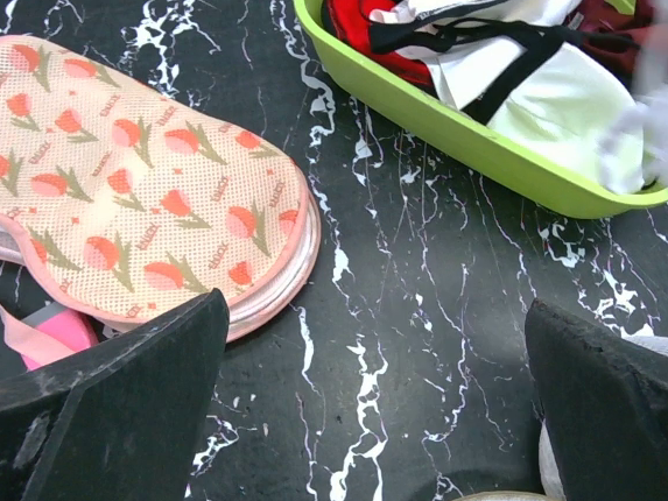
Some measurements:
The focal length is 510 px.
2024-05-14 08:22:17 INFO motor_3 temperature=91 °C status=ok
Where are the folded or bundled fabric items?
The fabric items are in the green container at the top right.

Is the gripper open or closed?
Open

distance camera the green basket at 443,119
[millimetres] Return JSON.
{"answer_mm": 372}

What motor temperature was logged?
91 °C

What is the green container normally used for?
It is normally used for holding and storing items.

